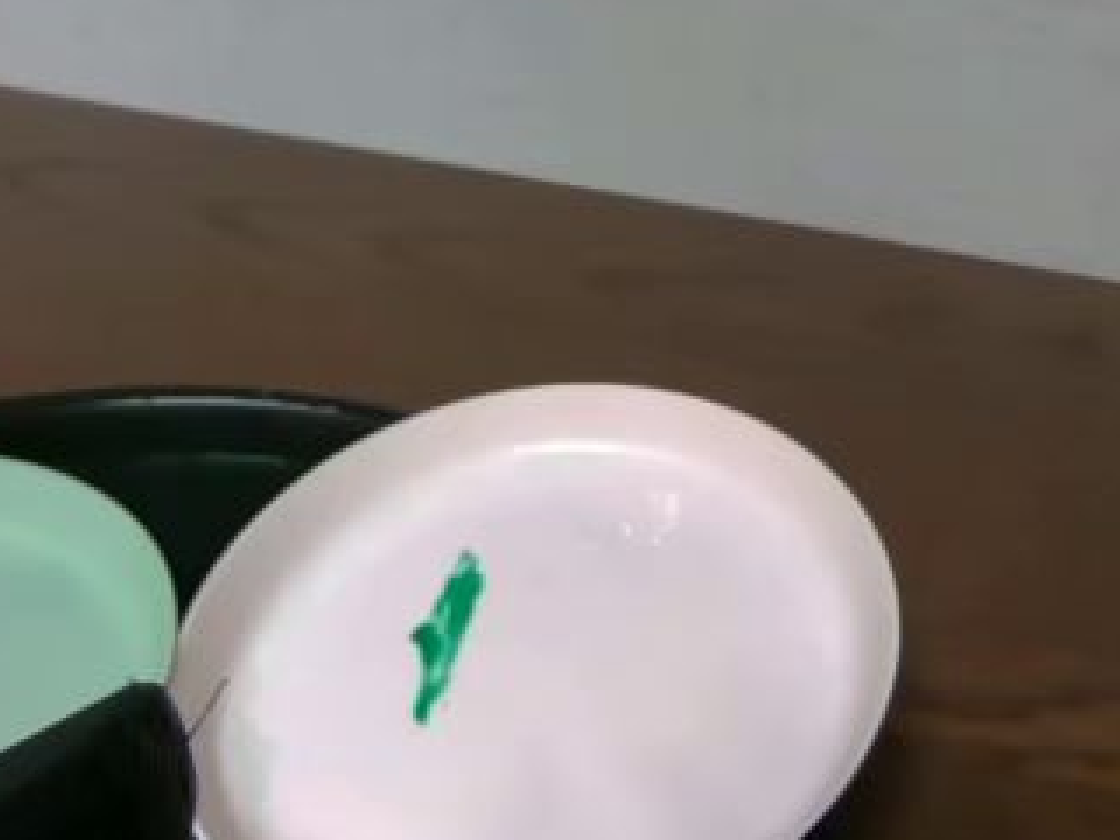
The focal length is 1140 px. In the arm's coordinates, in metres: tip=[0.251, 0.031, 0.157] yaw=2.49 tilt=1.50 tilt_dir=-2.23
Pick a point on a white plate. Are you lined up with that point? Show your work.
White plate: at (565, 684)
Spot straight below the gripper: below the image
Gap right in the image: about -0.031 m
Gap up in the image: about 0.153 m
Image right, in the arm's axes = (cos(yaw), sin(yaw)) = (cos(2.49), sin(2.49)) = (-0.795, 0.606)
Image up, in the arm's axes = (-sin(yaw), cos(yaw)) = (-0.606, -0.795)
Move = gap right * image right + gap up * image up = -0.031 * (-0.795, 0.606) + 0.153 * (-0.606, -0.795) = (-0.068, -0.140) m
Goal = tip + move = (0.251, 0.031) + (-0.068, -0.140) = (0.183, -0.109) m
Distance to move = sqrt((-0.068)^2 + (-0.140)^2) = 0.156 m
Lined up (within 0.02 m)? 0.156 >= 0.02, so no
